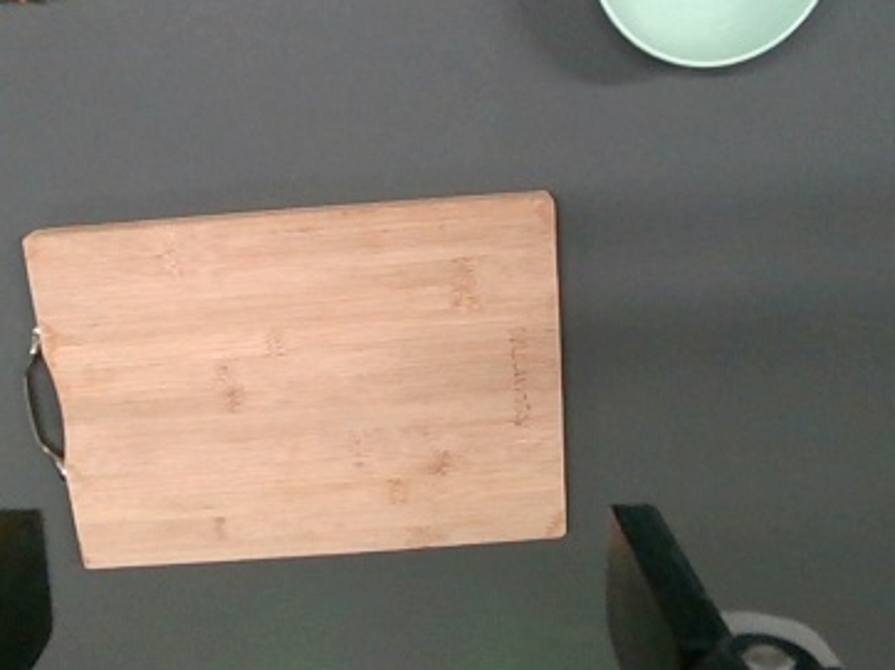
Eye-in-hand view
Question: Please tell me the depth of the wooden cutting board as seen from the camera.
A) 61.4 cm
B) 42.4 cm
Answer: A

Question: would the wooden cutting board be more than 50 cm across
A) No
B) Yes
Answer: A

